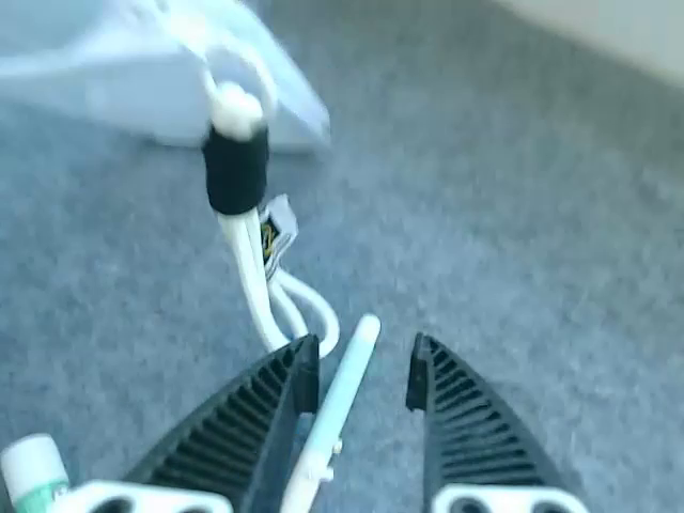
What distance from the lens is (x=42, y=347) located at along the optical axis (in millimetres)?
232

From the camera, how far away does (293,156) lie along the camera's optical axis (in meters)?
0.313

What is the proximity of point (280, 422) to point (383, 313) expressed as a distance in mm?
149

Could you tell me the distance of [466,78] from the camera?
1.224 ft

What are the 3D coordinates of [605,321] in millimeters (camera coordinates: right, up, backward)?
(128, -33, -248)

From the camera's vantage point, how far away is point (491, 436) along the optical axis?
90 millimetres

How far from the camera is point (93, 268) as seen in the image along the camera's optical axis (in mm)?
258

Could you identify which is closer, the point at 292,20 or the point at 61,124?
the point at 61,124

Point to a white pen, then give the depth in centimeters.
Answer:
(339, 393), 21.7 centimeters

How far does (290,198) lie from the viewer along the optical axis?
291 mm

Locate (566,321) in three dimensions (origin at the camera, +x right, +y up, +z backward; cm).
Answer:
(10.8, -3.3, -24.7)

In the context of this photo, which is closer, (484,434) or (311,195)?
(484,434)

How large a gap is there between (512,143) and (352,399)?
21.1cm

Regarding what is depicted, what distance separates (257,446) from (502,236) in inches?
8.70

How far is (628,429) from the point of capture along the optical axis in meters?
0.217

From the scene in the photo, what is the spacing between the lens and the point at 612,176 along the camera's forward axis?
12.42 inches

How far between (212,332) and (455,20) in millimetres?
344

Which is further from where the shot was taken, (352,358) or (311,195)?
(311,195)
